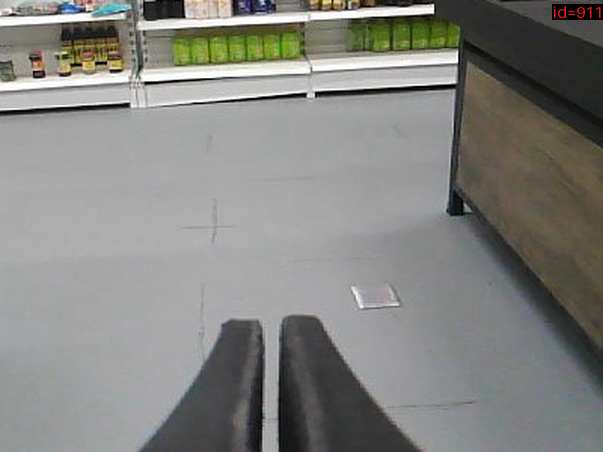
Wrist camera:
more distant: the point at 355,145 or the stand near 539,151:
The point at 355,145.
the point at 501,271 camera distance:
2.16 metres.
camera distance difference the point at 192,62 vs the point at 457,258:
1.77 metres.
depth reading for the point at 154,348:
1.83 metres.
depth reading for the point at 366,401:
0.09 metres.
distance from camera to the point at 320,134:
3.38 metres.
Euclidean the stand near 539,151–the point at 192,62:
2.60 metres.
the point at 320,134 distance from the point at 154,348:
1.76 metres.
